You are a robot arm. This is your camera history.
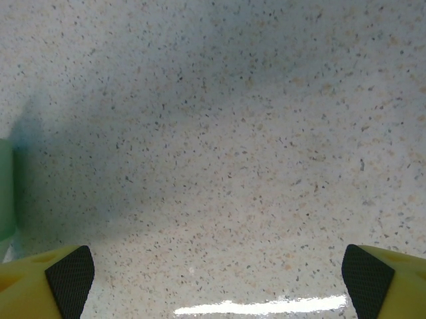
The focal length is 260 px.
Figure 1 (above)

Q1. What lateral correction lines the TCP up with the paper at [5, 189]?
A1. left by 23.1cm

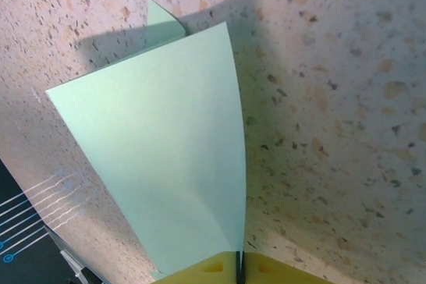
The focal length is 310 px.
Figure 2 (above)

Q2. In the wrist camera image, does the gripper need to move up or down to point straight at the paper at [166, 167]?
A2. up

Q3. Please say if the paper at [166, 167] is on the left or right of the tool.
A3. left

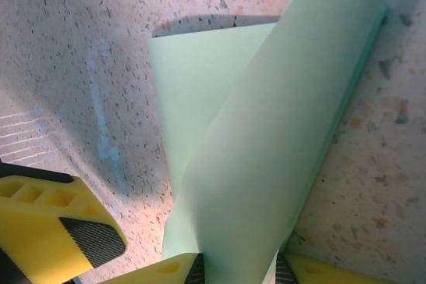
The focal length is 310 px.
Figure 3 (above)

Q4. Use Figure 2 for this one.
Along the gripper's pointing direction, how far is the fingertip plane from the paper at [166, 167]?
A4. 2.8cm

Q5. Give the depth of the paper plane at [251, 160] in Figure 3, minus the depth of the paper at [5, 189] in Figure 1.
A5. -20.2cm

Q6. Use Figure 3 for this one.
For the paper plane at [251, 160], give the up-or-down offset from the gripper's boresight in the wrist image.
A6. up by 3.5cm

